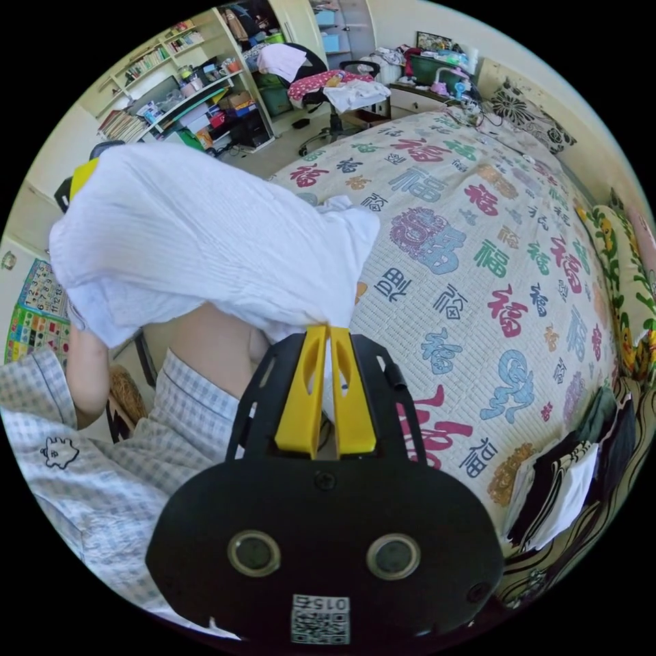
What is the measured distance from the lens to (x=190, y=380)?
0.956 ft

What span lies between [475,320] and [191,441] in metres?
0.604

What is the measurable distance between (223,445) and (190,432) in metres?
0.063

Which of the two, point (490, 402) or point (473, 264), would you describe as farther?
point (473, 264)

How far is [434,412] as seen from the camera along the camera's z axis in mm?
331

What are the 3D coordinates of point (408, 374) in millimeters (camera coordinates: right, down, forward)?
(157, 79, 354)

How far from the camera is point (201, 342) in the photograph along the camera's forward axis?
323 millimetres

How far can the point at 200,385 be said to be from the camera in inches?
11.71

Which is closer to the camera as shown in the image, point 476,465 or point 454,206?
point 476,465

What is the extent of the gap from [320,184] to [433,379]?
60.4cm

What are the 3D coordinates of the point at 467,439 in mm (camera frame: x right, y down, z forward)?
(292, 223, 305)

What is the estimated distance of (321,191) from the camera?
47.6 centimetres

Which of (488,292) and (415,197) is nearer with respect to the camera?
(488,292)

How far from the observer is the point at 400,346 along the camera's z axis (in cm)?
36.7

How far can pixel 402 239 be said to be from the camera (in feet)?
1.336

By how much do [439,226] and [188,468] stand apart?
70.6cm

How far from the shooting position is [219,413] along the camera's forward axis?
0.300 metres

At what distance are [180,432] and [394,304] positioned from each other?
18.92 inches

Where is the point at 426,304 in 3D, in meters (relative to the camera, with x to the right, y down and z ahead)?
(0.204, -0.061, 0.373)

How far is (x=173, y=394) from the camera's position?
274mm

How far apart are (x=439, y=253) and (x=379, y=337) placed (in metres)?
0.253
